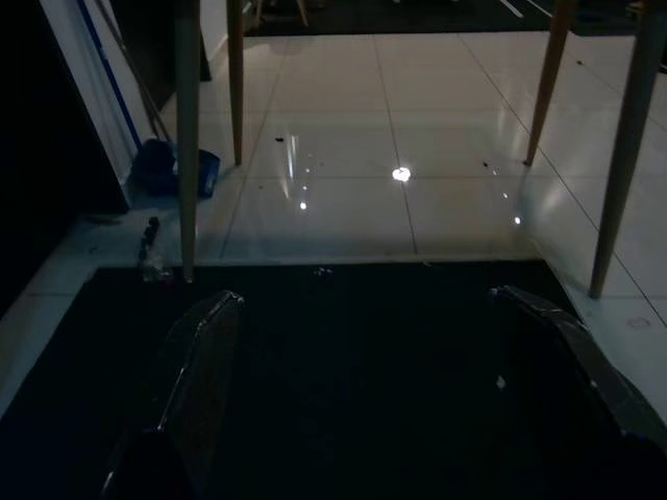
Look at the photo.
point column 191, row 261 depth (from camera): 109.7 cm.
camera range to point column 553, row 253: 116.9 cm.
farther from camera (point column 182, row 52 vs point column 113, row 71): Point column 113, row 71.
depth to point column 169, row 291: 111.6 cm.
point column 97, row 17 camera distance: 118.2 cm.
point column 94, row 46 depth from viewpoint: 119.0 cm.
